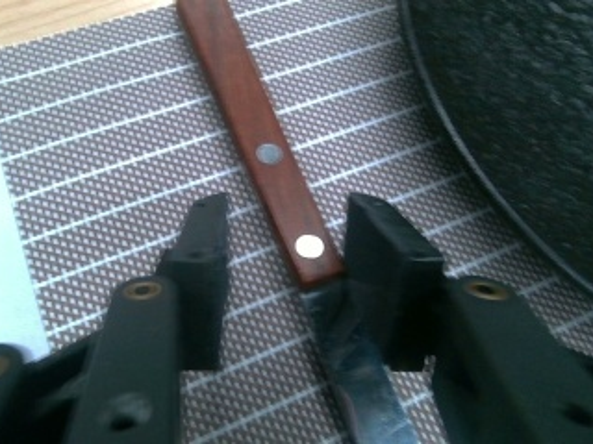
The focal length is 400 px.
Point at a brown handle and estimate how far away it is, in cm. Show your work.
Location: (245, 115)
Endpoints: (238, 147), (280, 128)
Apparent size = √((280 − 238)² + (147 − 128)²) = 46 px
True size ≈ 1.3 cm
Distance from the camera = focal length × true size / apparent size = 400 × 1.3 / 46 = 11.3 cm
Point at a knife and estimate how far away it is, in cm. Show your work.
Location: (373, 413)
Endpoints: (273, 230), (318, 212)
Apparent size = √((318 − 273)² + (230 − 212)²) = 48 px
True size ≈ 1.2 cm
Distance from the camera = focal length × true size / apparent size = 400 × 1.2 / 48 = 10.0 cm
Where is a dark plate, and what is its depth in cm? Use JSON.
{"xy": [529, 63], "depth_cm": 12.1}
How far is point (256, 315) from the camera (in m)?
0.11
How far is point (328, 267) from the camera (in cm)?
9.9
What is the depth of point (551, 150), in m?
0.11
